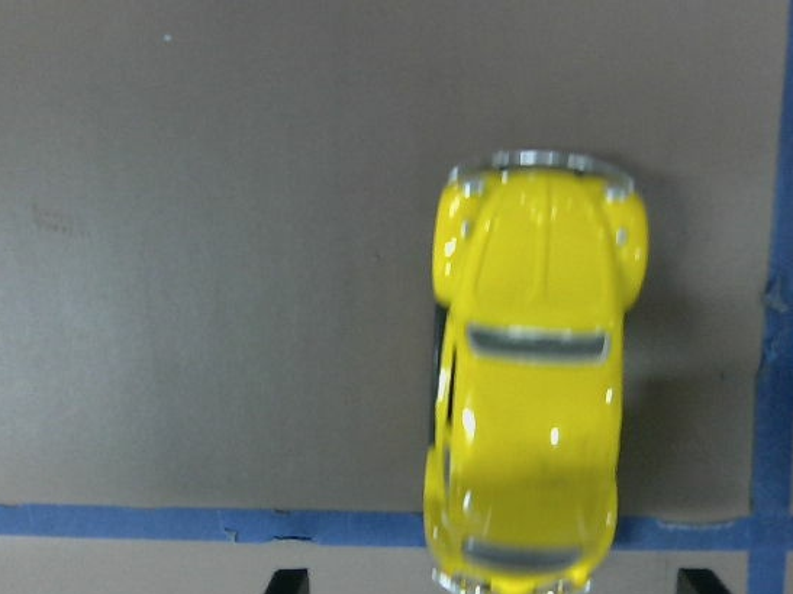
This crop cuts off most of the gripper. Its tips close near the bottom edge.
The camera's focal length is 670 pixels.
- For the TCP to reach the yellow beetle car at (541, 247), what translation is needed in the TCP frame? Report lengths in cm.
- Right: 1 centimetre, up: 8 centimetres, back: 1 centimetre.
